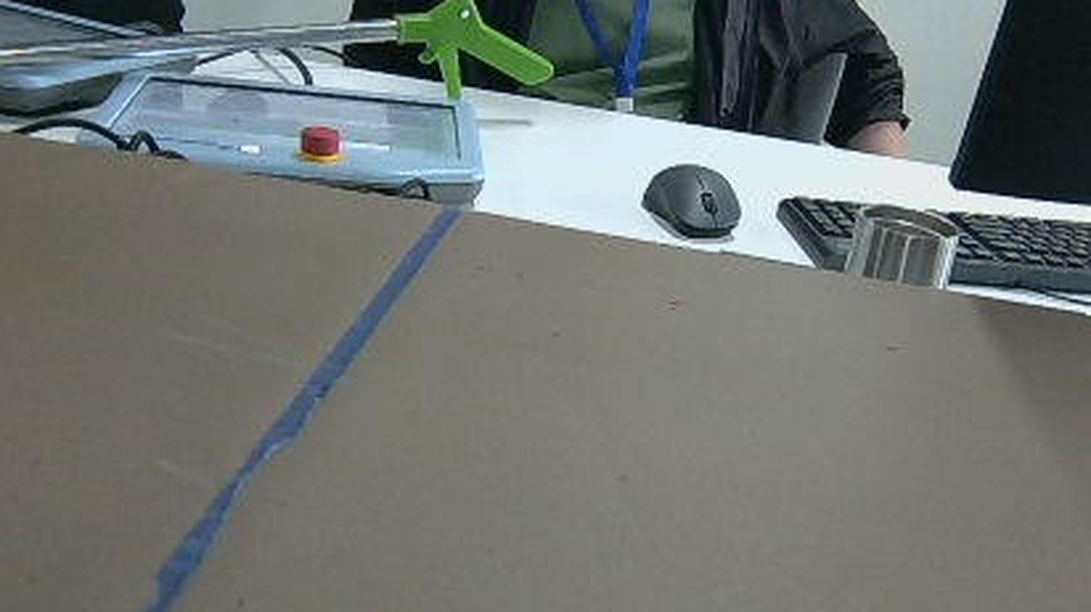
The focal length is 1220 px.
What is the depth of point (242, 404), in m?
0.425
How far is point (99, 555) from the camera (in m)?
0.337
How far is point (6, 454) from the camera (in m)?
0.375
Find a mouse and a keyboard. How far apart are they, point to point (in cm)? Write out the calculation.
Mouse: at (689, 197), depth ≈ 99.6 cm
Keyboard: at (1007, 250), depth ≈ 101.0 cm
Difference across the image ≈ 26.6 cm
Depth difference = 101.0 − 99.6 = 1.4 cm
Total distance = √(difference across the image² + depth difference²) = √(26.6² + 1.4²) = 26.6 cm
